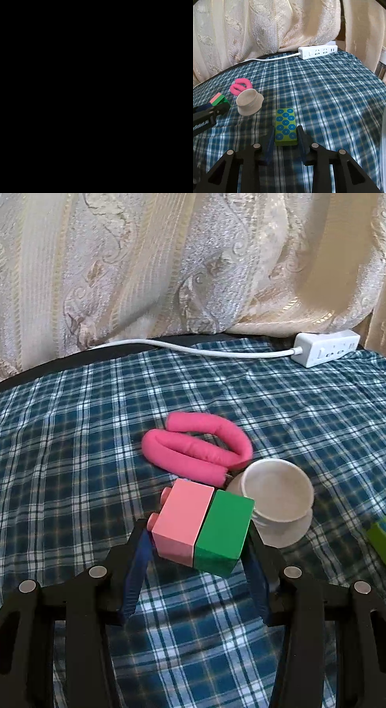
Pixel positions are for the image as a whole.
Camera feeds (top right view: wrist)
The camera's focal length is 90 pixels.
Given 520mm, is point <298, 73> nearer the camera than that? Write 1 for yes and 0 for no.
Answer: 1
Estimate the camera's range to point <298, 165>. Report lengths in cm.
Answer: 9.6cm.
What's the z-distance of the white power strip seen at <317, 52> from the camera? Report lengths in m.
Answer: 0.311m.
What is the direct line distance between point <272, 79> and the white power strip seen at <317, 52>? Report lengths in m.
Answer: 0.208m.
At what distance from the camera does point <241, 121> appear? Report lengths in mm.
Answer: 157mm.
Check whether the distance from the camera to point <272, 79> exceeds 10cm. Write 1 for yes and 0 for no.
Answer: 1
